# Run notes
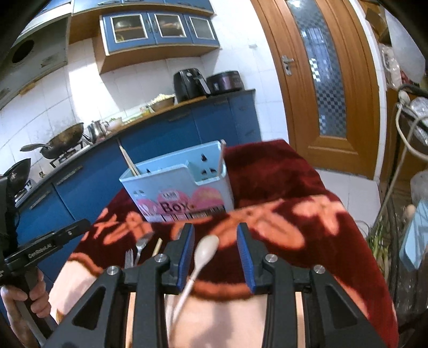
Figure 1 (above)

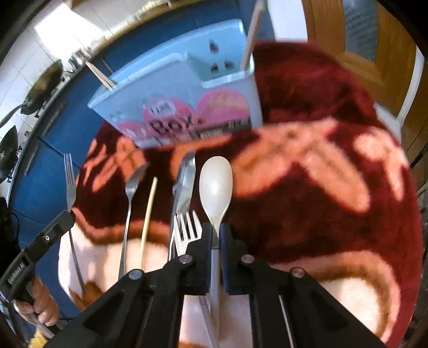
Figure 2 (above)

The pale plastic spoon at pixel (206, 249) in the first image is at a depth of 21.2cm.
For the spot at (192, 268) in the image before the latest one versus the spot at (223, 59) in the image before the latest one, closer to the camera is the spot at (192, 268) in the image before the latest one.
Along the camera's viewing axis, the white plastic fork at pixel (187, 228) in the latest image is 14.2cm out.
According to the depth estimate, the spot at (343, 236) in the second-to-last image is 15.9cm from the camera.
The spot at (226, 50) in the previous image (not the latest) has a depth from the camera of 118.8cm.
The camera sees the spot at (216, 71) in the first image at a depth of 141.6cm.
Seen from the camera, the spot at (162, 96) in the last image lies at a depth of 13.1cm.
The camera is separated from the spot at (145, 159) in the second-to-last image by 77.0cm.
